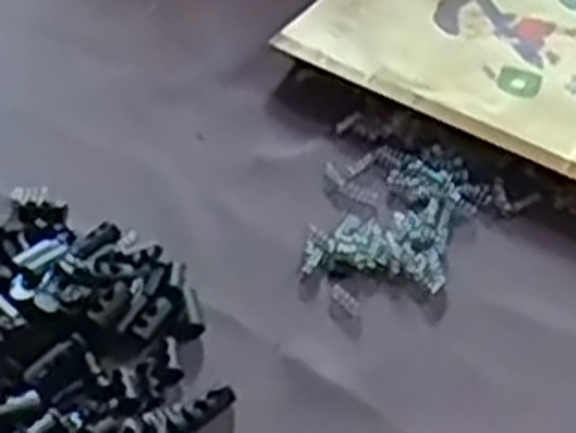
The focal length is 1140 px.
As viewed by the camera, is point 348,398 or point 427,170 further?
point 427,170

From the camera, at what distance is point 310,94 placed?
1.657 ft

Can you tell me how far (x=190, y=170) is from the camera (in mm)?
488

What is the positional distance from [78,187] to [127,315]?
75 mm

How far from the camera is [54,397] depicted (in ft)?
1.32

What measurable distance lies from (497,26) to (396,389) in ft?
0.65

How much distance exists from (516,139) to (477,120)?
0.063 ft

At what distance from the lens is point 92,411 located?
0.40 meters

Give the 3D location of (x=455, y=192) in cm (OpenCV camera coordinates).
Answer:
(6.9, -1.0, 46.7)

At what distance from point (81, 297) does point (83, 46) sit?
15.4 centimetres

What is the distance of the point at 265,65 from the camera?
0.52 metres

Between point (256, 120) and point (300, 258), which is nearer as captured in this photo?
point (300, 258)

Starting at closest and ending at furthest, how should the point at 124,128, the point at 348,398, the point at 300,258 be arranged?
the point at 348,398, the point at 300,258, the point at 124,128

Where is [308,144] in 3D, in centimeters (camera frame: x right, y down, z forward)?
(0.9, -3.1, 49.1)

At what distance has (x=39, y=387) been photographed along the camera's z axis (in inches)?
15.70

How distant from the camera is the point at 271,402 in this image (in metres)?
0.41

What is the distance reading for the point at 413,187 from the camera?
18.59 inches

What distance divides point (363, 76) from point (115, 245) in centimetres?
13.3

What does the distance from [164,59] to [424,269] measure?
0.17m

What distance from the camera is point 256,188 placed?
0.48m

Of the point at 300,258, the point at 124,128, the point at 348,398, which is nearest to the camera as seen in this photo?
the point at 348,398

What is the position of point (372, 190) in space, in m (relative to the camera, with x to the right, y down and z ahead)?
(0.035, -0.011, 0.475)
